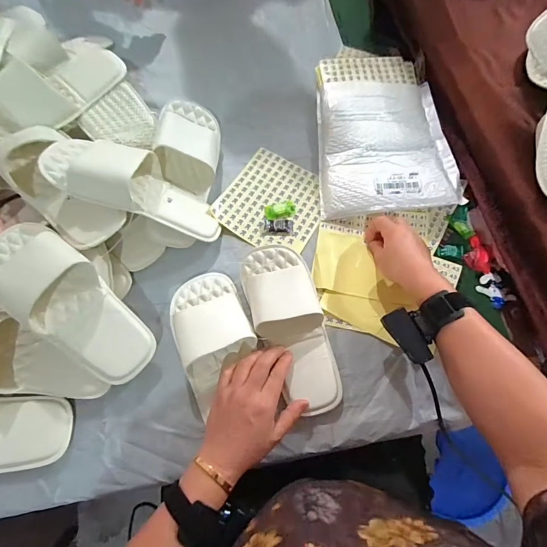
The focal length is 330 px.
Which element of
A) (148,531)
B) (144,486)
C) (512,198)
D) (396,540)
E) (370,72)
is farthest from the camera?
(370,72)

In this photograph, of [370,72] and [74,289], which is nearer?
[74,289]

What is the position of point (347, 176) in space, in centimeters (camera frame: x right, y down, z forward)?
(12.1, -15.9, 53.4)

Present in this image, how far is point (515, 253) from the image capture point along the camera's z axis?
45.8 cm

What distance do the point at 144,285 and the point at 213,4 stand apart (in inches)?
24.54

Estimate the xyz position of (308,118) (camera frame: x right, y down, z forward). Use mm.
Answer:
(63, -275, 580)

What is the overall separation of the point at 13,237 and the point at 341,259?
1.432ft

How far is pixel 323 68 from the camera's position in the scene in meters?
0.61

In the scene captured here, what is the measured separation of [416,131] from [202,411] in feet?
1.81

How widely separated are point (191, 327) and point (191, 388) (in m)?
0.08

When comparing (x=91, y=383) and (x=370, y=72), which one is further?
(x=370, y=72)

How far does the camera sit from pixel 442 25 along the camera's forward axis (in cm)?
57.5

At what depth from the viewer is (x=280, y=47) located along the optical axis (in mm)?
676

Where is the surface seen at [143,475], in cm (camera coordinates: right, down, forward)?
(-15.9, 24.7, 40.0)

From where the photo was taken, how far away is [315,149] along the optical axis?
0.57 metres

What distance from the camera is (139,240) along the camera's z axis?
481 millimetres

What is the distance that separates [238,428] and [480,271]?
42.1cm

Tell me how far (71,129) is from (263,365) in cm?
52.0

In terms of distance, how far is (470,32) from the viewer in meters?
0.56

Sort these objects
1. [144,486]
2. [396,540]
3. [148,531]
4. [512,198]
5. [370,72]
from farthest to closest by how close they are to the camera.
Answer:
[370,72], [512,198], [144,486], [148,531], [396,540]

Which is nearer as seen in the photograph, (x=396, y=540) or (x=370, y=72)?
(x=396, y=540)

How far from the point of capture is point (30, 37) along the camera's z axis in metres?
0.52

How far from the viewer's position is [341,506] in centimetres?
32.9
